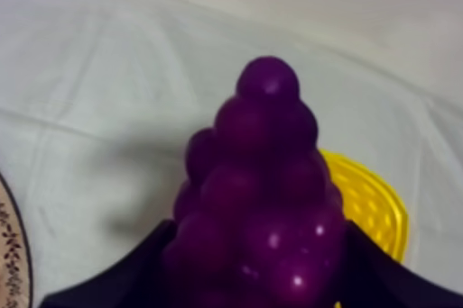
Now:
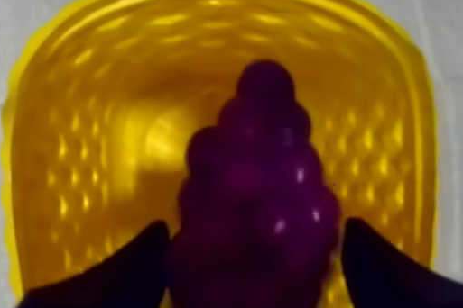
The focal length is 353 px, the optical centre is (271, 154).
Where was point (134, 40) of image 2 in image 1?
hidden
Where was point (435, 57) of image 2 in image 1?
[416, 212]
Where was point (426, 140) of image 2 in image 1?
[399, 256]
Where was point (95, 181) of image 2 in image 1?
hidden
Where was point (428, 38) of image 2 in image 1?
[416, 199]
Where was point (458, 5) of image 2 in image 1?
[441, 182]
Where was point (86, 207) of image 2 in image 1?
hidden
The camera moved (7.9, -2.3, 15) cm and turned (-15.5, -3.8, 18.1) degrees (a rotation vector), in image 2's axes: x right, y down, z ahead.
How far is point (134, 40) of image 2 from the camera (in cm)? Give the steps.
Match in image 1: hidden, so can't triangulate
Depth by eye ≈ 15.6 cm
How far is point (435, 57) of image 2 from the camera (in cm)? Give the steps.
Match in image 1: (416, 212)
Lens distortion: too large to triangulate
Depth by eye ≈ 25.1 cm
